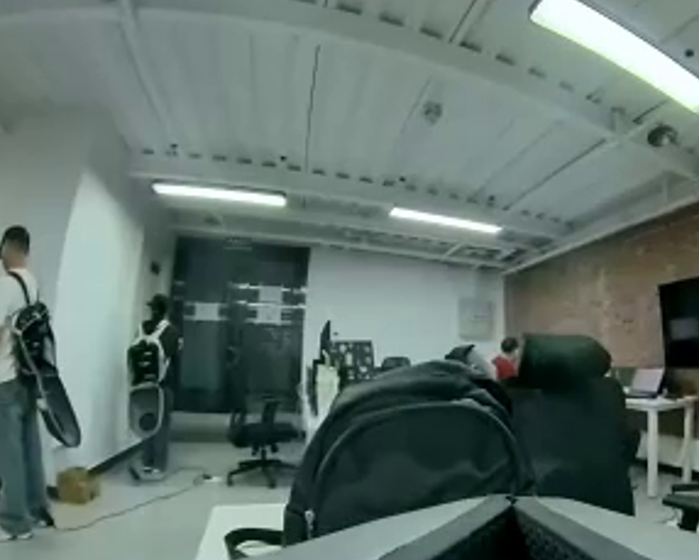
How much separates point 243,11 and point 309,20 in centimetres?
33.8

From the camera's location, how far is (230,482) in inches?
120.09

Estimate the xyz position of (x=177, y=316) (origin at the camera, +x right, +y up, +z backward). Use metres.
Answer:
(-2.134, -0.411, -4.769)

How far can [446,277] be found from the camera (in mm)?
5076

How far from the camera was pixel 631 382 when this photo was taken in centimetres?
256.4

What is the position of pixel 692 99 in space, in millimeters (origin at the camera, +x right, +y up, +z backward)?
(1669, 1053, -1288)

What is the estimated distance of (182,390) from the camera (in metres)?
4.589

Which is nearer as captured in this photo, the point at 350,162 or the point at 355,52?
the point at 355,52

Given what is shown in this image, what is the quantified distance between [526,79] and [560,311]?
3.064 meters

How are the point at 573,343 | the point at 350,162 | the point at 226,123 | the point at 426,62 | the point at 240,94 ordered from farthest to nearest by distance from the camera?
1. the point at 350,162
2. the point at 226,123
3. the point at 240,94
4. the point at 426,62
5. the point at 573,343

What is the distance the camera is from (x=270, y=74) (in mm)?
2504

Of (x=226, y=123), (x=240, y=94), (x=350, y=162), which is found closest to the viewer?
(x=240, y=94)

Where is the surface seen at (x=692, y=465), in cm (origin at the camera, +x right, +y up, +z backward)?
(260.2, -151.5, -183.8)

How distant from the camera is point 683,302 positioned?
1.976 m

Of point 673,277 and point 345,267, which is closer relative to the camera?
point 673,277

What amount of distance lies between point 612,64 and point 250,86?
94.23 inches

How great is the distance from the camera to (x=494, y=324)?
4996mm

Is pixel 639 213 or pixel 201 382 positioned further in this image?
pixel 201 382

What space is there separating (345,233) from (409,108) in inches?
93.73

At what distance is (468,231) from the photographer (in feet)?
14.956

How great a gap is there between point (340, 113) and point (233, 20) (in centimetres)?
118.2

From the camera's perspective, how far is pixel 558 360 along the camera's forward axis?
3.089 ft

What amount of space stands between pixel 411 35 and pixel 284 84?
1.025m
